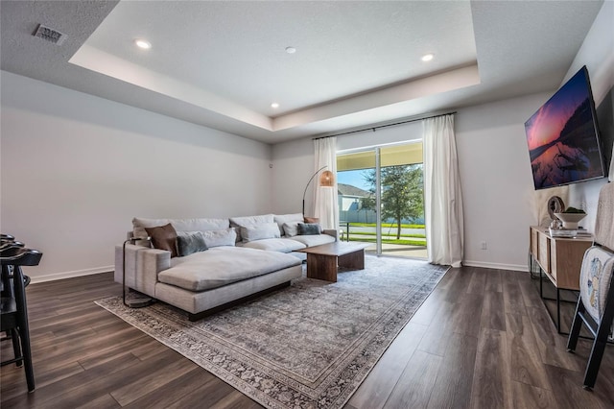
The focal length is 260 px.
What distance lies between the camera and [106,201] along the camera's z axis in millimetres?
4059

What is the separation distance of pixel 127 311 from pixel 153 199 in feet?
8.36

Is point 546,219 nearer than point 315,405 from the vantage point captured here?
No

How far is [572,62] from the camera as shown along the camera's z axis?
9.76 ft

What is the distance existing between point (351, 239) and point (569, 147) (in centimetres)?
410

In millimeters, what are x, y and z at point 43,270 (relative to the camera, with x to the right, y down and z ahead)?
(-3481, 869, 3479)

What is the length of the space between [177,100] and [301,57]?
206 centimetres

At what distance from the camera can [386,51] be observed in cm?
325

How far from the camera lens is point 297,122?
17.6 feet

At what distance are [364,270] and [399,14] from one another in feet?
10.7

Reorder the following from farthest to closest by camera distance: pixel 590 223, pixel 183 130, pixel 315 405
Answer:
1. pixel 183 130
2. pixel 590 223
3. pixel 315 405

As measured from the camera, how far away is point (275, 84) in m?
4.13

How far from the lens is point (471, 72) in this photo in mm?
3627

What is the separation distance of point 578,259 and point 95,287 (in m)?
4.91

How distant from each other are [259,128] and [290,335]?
4.40 m

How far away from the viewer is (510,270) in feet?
13.1

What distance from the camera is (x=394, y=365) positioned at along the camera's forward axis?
1.67 metres

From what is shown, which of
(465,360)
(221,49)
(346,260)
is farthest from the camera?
(346,260)

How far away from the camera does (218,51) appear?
10.6 feet

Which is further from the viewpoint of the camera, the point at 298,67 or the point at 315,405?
the point at 298,67

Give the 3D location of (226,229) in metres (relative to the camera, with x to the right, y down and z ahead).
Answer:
(-1.21, 0.38, 3.97)

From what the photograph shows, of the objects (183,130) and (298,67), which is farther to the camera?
(183,130)

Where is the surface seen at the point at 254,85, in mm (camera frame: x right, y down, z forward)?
(-827, -1873, 4160)
